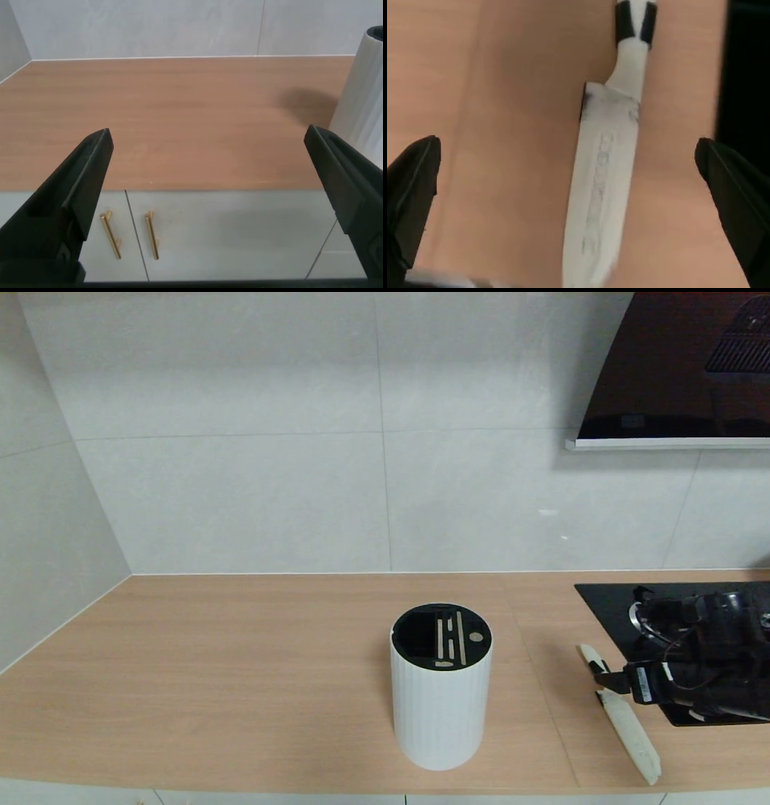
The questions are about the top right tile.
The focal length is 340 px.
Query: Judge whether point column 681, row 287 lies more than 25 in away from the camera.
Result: no
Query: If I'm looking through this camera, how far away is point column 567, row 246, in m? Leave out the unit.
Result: 0.274
